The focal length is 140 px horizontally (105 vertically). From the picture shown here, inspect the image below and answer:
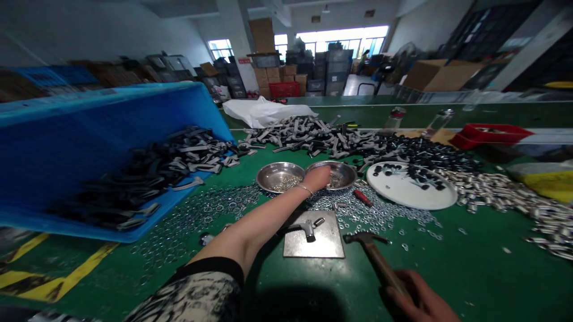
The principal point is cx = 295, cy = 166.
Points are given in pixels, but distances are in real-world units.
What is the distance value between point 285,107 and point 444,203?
1.017 meters

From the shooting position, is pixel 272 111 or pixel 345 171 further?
pixel 272 111

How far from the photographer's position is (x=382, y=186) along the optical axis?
507mm

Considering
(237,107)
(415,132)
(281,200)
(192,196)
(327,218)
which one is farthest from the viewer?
(237,107)

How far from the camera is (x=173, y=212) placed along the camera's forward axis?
47.1cm

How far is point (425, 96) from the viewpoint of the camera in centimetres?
119.6

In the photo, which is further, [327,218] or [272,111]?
[272,111]

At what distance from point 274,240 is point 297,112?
101.7cm

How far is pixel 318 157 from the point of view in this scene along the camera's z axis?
71.6 cm

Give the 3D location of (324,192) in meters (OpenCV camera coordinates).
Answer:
(0.104, 0.124, 0.503)

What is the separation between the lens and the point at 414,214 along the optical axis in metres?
0.424

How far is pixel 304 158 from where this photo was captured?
0.708 m

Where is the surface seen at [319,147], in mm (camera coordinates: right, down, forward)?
(128, -132, 723)

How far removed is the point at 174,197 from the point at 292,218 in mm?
451

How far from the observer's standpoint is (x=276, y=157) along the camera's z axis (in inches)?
28.42

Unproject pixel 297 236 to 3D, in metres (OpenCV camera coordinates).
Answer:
(0.005, 0.252, 0.372)

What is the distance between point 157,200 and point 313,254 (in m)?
0.570

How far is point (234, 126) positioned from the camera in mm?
1266

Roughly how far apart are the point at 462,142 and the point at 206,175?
4.084 feet

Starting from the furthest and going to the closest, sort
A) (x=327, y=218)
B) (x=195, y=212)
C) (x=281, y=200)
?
(x=195, y=212) → (x=327, y=218) → (x=281, y=200)

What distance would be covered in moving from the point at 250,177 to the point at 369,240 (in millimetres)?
490

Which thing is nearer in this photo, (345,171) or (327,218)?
(327,218)

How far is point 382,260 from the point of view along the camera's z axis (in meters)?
0.311
